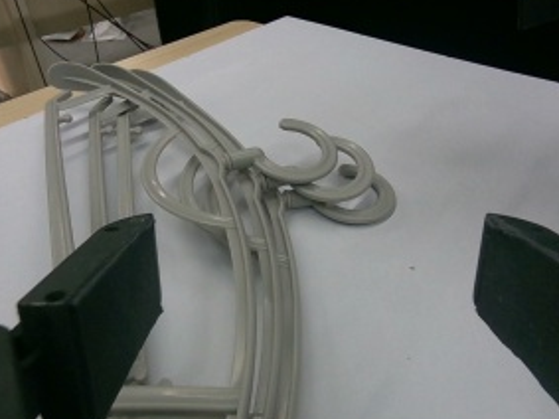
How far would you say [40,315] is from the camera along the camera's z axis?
0.213ft

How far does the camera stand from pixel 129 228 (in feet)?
0.300

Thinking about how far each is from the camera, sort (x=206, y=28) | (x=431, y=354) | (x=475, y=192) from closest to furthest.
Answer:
1. (x=431, y=354)
2. (x=475, y=192)
3. (x=206, y=28)

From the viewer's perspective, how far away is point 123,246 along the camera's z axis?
0.083m

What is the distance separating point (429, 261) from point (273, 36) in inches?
16.05

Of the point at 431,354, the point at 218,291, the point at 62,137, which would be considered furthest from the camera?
the point at 62,137

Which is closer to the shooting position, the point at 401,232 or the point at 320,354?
the point at 320,354

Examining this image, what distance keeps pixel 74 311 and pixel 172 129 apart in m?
0.267

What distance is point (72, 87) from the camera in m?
0.408

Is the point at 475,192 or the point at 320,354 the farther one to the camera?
the point at 475,192

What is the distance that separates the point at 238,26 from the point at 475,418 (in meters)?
0.594

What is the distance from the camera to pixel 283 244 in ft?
0.884

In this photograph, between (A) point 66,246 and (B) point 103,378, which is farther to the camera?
(A) point 66,246

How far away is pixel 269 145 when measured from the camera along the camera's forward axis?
1.189 feet

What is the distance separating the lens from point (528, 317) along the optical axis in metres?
0.082

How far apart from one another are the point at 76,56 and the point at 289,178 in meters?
2.124

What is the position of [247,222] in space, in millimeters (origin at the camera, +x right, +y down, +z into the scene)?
(-21, 8, 285)

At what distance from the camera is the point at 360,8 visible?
3.300ft

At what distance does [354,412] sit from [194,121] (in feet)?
0.828

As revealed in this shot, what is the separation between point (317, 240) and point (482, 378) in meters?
0.121

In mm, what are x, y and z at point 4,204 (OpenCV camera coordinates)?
(-192, -3, 300)

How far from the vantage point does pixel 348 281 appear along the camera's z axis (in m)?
0.251

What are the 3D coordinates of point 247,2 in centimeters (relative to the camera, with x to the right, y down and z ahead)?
(-9.4, -61.5, 127.1)
